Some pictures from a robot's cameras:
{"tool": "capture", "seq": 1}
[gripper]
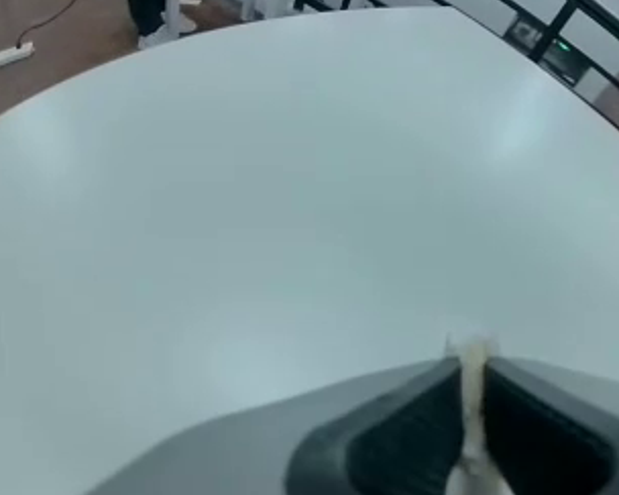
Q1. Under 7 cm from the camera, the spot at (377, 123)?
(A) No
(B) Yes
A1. (A) No

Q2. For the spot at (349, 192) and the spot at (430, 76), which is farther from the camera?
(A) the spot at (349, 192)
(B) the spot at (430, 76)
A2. (B) the spot at (430, 76)

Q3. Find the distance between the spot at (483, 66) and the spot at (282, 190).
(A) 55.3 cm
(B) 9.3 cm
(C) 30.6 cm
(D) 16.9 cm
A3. (C) 30.6 cm

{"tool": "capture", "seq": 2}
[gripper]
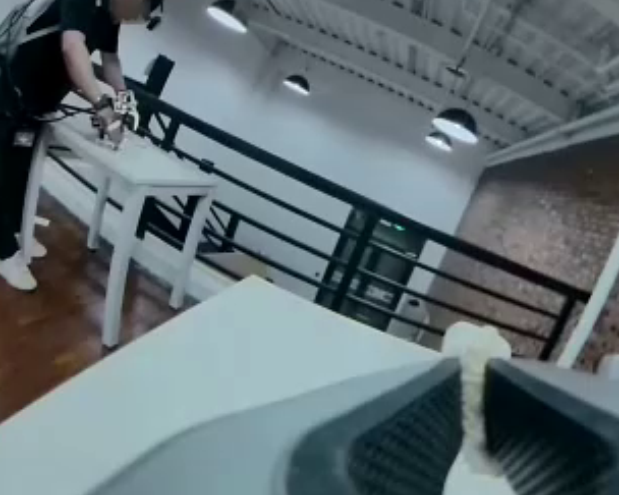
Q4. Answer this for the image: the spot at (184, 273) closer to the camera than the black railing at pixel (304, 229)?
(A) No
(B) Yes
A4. (B) Yes

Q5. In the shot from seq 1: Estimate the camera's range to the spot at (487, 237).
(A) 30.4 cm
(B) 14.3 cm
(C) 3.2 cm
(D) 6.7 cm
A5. (B) 14.3 cm

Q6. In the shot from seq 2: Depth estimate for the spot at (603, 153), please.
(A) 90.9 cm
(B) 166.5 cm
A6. (B) 166.5 cm

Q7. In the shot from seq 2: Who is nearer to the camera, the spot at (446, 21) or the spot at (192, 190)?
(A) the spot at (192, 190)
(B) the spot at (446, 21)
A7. (A) the spot at (192, 190)

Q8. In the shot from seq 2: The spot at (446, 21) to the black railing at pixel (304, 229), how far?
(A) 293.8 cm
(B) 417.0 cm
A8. (B) 417.0 cm

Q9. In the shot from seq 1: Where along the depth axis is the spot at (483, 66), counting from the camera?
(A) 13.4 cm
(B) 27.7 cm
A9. (B) 27.7 cm

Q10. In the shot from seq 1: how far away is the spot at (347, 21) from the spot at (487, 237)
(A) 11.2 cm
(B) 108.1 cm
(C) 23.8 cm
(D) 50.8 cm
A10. (C) 23.8 cm

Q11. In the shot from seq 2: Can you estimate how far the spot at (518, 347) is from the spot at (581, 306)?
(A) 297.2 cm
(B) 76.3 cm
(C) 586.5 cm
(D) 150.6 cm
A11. (B) 76.3 cm

